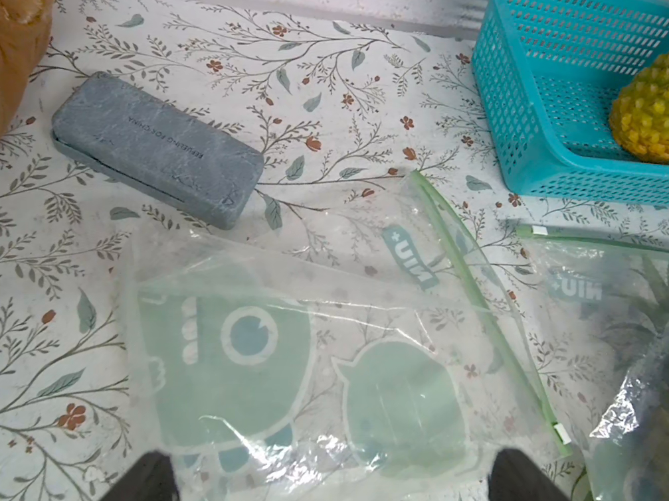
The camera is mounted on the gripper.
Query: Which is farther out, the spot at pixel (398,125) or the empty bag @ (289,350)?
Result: the spot at pixel (398,125)
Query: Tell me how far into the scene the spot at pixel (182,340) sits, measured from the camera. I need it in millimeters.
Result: 339 millimetres
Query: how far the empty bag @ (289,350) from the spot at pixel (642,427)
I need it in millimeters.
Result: 287 millimetres
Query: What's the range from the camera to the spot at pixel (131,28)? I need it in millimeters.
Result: 437 millimetres
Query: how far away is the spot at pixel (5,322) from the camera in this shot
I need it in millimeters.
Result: 317 millimetres
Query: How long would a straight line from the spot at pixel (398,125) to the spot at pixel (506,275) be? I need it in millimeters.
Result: 183 millimetres
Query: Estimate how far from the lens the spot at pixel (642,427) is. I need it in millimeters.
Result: 359 millimetres
